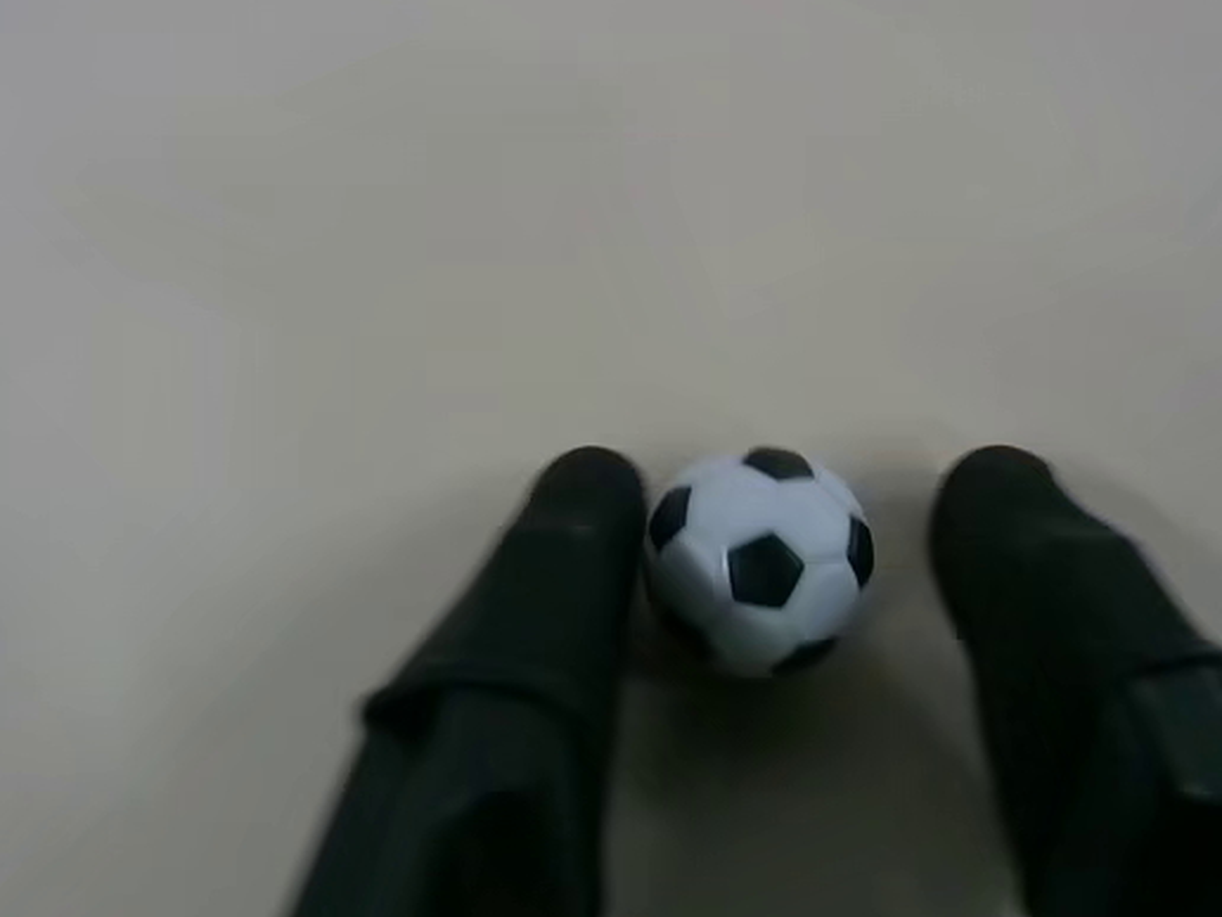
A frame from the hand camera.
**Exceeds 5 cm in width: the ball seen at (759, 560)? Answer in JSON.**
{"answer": false}

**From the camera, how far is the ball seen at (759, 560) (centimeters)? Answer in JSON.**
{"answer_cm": 8.6}

